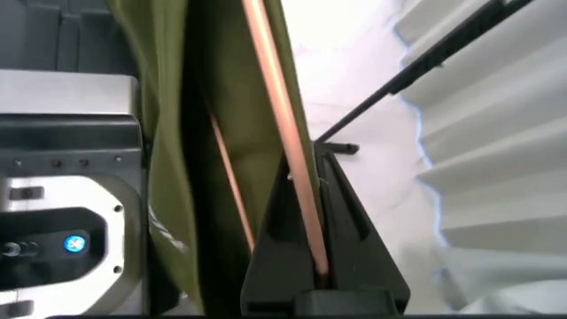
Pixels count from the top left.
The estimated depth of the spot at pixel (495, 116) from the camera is 103.4 cm.
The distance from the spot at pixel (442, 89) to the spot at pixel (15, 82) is 140.6 cm.
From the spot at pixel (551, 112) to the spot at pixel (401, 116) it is 55.9 cm.
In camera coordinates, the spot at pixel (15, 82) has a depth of 28.8 cm.
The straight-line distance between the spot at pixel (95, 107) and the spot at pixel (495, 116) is 123.6 cm.
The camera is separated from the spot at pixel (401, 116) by 136.6 cm.
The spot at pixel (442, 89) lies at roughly 125.6 cm from the camera.
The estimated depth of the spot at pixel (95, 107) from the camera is 30.3 cm.
